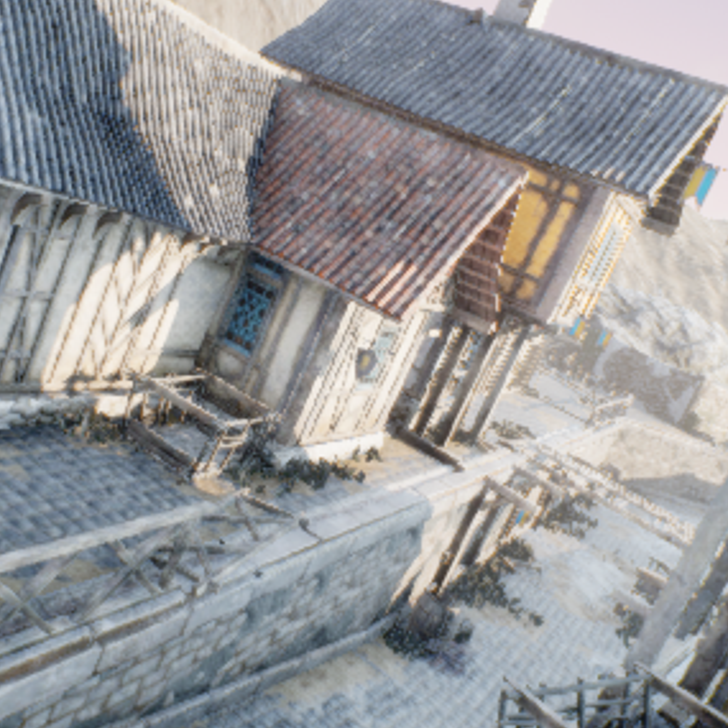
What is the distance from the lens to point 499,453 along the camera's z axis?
2131cm

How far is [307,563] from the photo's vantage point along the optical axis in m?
11.5

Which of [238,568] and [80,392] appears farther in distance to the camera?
[80,392]

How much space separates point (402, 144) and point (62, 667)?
1085 centimetres

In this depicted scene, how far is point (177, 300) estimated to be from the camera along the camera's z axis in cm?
1360

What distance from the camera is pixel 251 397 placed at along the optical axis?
1429 cm

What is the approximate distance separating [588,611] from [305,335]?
1441 centimetres

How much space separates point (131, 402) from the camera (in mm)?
12279

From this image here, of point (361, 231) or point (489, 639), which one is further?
point (489, 639)

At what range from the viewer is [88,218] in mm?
11076

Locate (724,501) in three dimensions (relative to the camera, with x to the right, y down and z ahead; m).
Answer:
(4.00, 1.53, 9.39)

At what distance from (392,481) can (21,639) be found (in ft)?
32.2

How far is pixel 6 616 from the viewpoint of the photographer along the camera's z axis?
6626mm

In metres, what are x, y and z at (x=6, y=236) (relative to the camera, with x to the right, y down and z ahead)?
(-4.55, -1.63, 10.10)

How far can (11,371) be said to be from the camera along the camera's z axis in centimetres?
1118

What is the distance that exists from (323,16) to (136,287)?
38.1 feet

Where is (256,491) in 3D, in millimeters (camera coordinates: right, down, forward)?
(-1725, 1994, 12829)

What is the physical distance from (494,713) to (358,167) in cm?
1081

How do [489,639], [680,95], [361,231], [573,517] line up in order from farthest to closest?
[573,517] → [489,639] → [680,95] → [361,231]

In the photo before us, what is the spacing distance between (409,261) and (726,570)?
653cm

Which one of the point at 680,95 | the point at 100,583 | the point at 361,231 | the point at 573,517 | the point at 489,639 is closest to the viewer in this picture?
the point at 100,583

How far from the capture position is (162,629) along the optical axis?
339 inches

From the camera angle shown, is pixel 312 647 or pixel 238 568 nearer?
pixel 238 568
